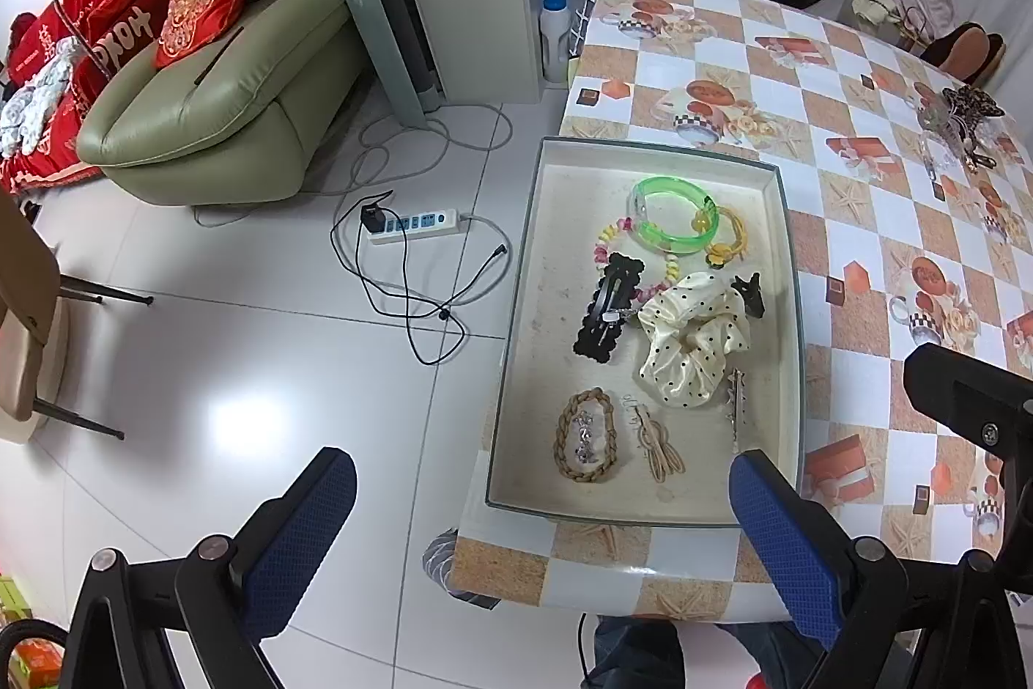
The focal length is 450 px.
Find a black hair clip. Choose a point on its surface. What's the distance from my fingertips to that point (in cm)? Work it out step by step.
Where the fingertips would meet: pixel (541, 439), depth ≈ 13.1 cm
Black hair clip: pixel (606, 308), depth ≈ 33.0 cm
Forward = object depth − fingertip depth = 33.0 − 13.1 = 19.9 cm
Right of the fingertips ≈ 4.7 cm
Down from the fingertips ≈ -4.5 cm
Straight-line distance = √(forward² + right² + down²) = √(19.9² + 4.7² + (-4.5)²) = 20.9 cm
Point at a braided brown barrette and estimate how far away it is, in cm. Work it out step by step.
Position in the image: (584, 435)
Edge pixels: (582, 392), (587, 481)
Apparent span = √((587 − 582)² + (481 − 392)²) = 89 px
Physical span ≈ 6.2 cm
Depth = focal length × physical span ÷ apparent span = 450 × 6.2 ÷ 89 = 31.3 cm
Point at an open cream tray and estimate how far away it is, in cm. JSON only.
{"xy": [529, 334], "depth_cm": 33.7}
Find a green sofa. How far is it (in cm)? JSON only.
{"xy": [221, 91], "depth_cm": 61.1}
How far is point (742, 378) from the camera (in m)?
0.315
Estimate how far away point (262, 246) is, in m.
1.069
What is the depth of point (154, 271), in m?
1.092
